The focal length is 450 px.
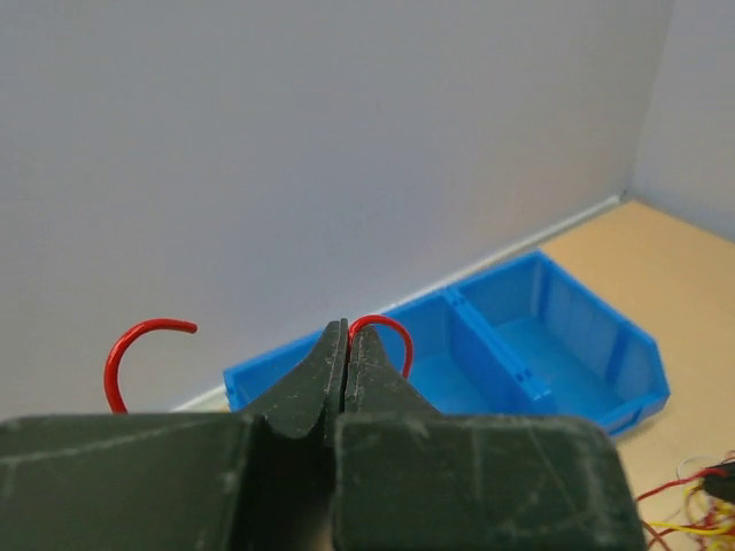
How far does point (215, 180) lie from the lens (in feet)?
1.693

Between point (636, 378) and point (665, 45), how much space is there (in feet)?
1.924

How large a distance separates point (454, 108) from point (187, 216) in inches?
14.96

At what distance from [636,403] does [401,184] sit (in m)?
0.402

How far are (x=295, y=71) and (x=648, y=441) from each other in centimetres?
58.2

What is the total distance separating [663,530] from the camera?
1.460ft

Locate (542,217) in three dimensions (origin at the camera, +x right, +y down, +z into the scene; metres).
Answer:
(0.322, -0.121, 0.839)

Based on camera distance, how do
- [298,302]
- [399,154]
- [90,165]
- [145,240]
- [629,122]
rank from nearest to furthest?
[90,165] → [145,240] → [399,154] → [298,302] → [629,122]

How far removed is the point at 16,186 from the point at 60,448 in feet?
1.685

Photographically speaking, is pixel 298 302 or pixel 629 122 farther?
pixel 629 122

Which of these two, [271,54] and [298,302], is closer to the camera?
[271,54]

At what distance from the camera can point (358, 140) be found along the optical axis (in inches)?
22.77

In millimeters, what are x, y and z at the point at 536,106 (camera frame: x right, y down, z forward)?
(256, -271, 689)

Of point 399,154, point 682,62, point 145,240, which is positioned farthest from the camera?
point 682,62

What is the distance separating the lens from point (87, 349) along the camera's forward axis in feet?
1.794

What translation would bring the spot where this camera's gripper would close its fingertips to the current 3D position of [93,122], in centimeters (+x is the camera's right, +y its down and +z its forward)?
(-26.1, -17.0, 27.9)

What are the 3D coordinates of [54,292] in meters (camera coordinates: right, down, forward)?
(-0.349, 0.011, 0.491)

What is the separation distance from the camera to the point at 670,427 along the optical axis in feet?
1.717

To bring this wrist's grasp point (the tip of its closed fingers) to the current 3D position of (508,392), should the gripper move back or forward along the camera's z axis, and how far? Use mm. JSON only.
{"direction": "forward", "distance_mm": 356}

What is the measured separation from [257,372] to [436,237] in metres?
0.361

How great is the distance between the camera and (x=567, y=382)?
0.589m

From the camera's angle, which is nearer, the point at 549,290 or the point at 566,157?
the point at 549,290

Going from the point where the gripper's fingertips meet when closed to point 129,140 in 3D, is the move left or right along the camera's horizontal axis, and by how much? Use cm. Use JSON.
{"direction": "left", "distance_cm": 23.9}

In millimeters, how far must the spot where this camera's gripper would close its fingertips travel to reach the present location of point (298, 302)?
531

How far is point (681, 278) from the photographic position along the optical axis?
2.310 feet

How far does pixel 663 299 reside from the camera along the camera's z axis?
2.224ft

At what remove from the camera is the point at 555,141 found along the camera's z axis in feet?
2.456
